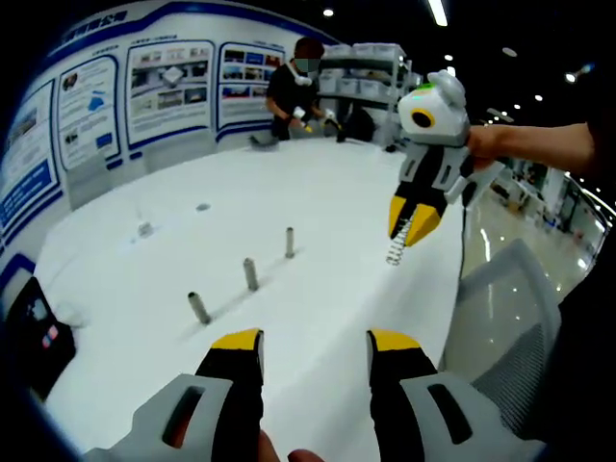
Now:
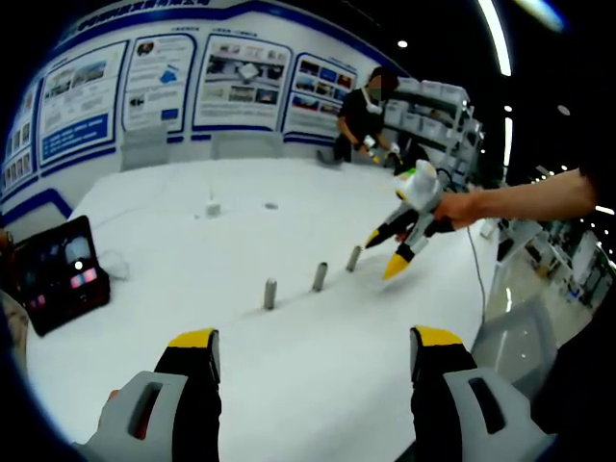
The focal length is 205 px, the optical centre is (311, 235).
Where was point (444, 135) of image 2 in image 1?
[384, 93]
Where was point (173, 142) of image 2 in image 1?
[114, 167]
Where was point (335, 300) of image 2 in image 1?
[275, 295]
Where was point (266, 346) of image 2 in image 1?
hidden
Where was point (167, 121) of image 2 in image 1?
[104, 148]
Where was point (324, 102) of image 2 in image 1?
[255, 86]
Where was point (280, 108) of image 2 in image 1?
[211, 103]
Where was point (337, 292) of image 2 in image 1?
[277, 284]
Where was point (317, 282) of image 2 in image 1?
[250, 280]
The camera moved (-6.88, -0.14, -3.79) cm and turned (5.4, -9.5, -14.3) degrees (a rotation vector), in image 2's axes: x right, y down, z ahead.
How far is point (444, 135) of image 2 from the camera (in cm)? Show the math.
In image 1: (384, 93)
Lens distortion: too large to triangulate
Estimated depth ≈ 198.1 cm
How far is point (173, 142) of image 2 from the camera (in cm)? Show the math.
In image 1: (114, 167)
Lens distortion: too large to triangulate
Estimated depth ≈ 150.8 cm
